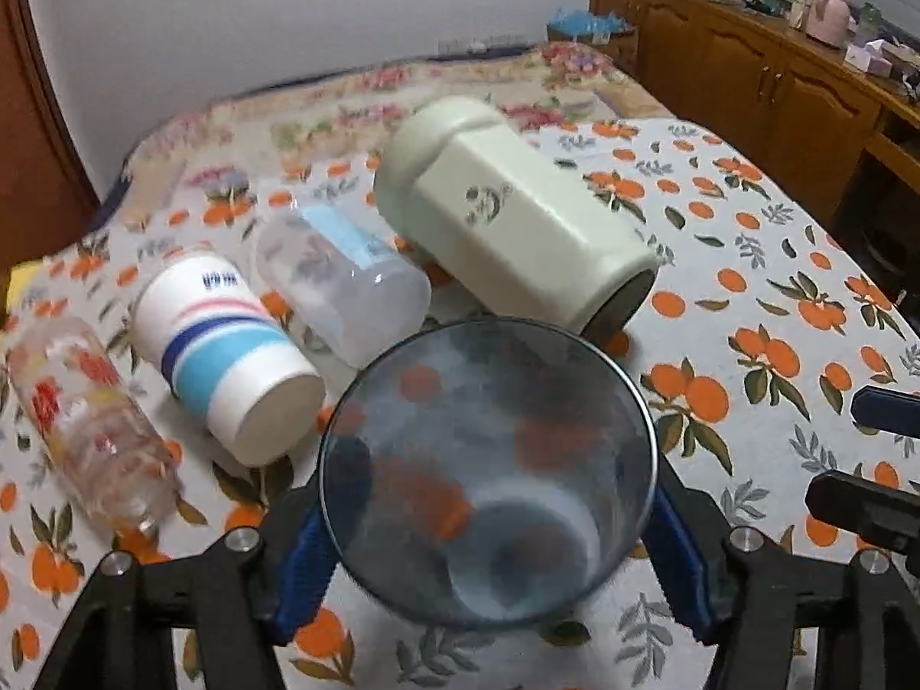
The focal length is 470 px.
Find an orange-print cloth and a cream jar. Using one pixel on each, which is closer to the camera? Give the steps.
Orange-print cloth: pixel (768, 366), depth ~ 23.5 cm
Cream jar: pixel (509, 220), depth ~ 19.7 cm
Comparison: 19.7 < 23.5
Answer: cream jar
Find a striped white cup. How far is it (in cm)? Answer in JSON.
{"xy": [235, 357], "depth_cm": 16.2}
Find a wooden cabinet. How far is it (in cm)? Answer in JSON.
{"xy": [768, 68], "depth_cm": 115.3}
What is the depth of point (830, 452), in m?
0.20
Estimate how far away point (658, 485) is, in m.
0.09
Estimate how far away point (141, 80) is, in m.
1.40
